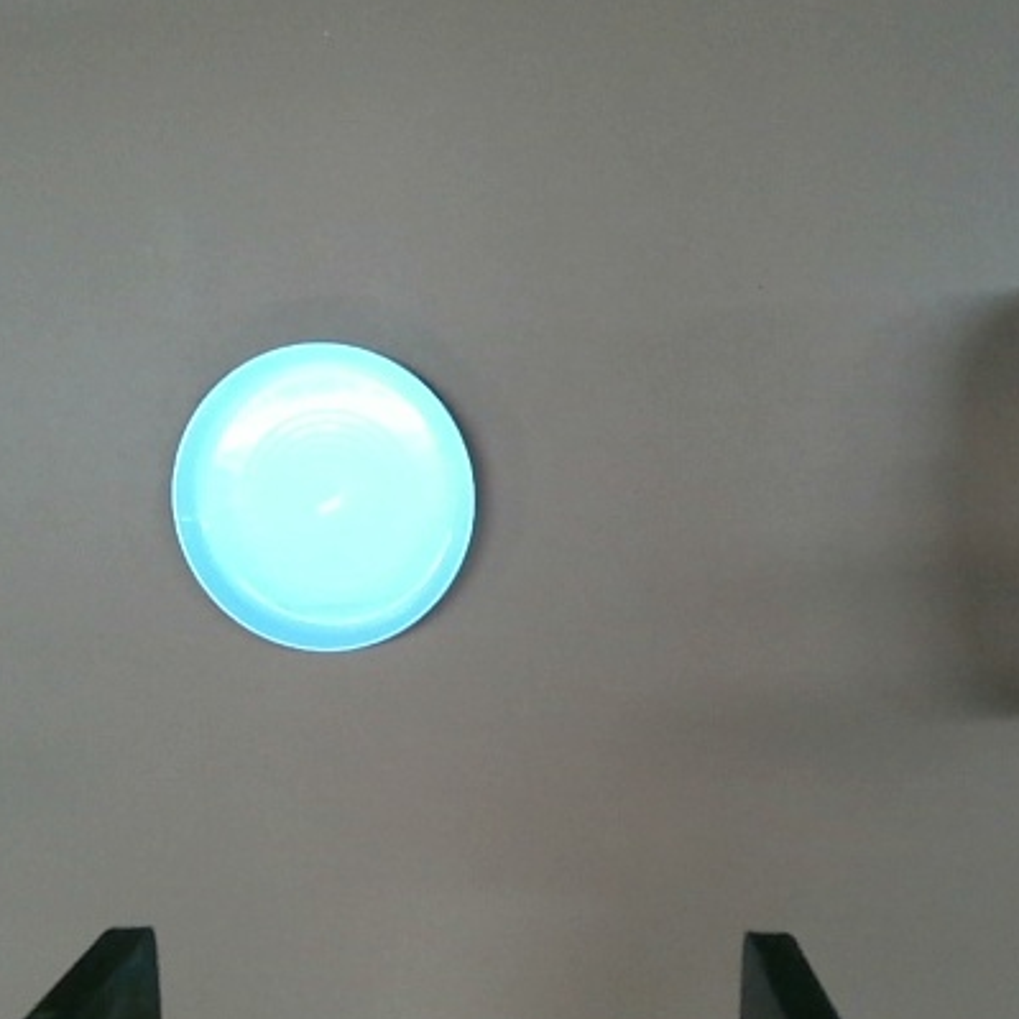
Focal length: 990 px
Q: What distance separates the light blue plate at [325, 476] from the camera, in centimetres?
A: Approximately 60.5 cm.
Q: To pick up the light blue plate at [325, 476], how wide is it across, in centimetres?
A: Approximately 18.4 cm.
